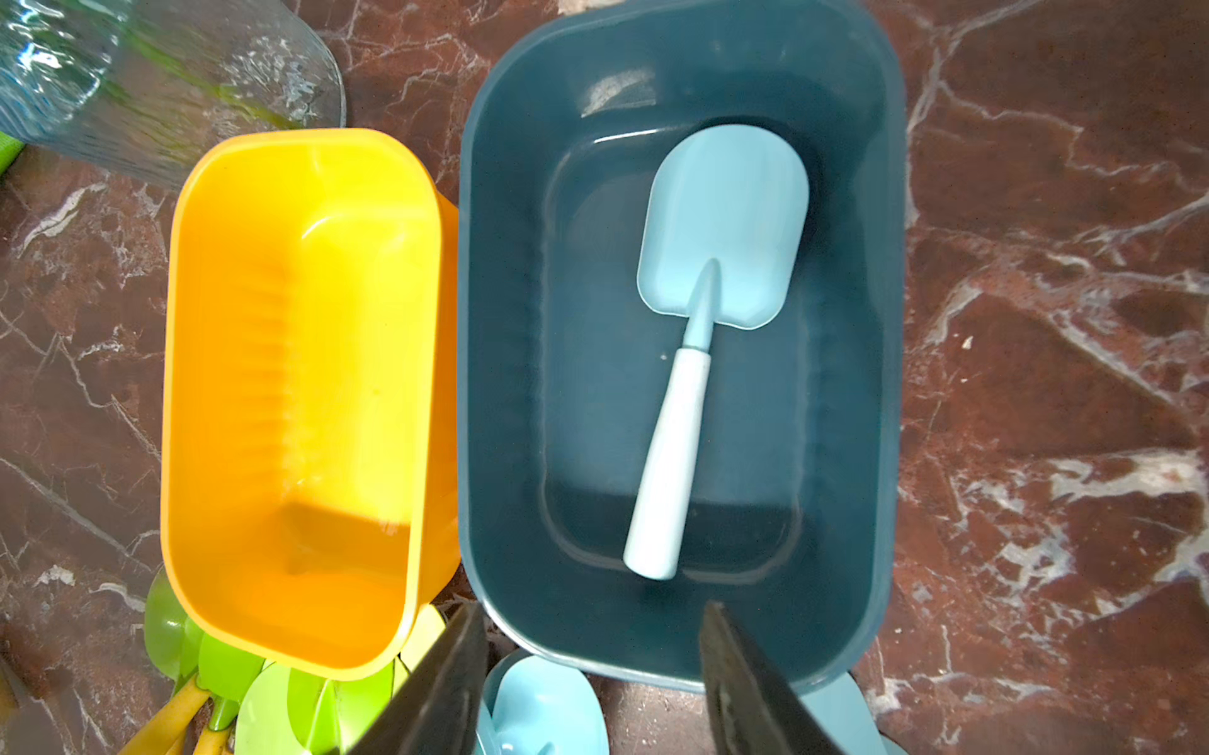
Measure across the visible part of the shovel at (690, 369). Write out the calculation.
Physical span ≈ 20.2 cm
Endpoints: (645, 576), (745, 125)
Span in the image = √((745 − 645)² + (576 − 125)²) = 462 px
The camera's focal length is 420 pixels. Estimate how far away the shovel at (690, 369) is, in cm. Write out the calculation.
Depth = focal length × physical span ÷ span in the image = 420 × 20.2 ÷ 462 = 18.4 cm
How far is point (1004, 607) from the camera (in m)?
0.192
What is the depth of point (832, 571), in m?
0.178
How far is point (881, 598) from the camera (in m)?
0.146
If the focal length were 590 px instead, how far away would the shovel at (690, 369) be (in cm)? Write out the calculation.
Depth = focal length × physical span ÷ span in the image = 590 × 20.2 ÷ 462 = 25.8 cm
